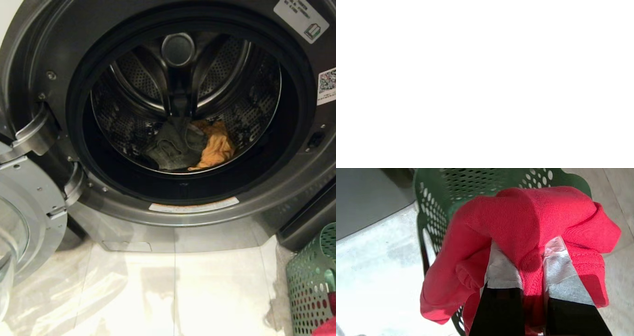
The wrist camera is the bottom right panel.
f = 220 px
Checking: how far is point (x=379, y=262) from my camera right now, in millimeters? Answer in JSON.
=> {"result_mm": 701}
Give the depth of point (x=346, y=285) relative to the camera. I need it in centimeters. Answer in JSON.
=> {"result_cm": 69.1}
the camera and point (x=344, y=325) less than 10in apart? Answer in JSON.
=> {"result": false}
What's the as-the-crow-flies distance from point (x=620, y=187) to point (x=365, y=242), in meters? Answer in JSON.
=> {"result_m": 0.943}
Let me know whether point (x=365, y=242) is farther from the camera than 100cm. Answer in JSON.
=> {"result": false}
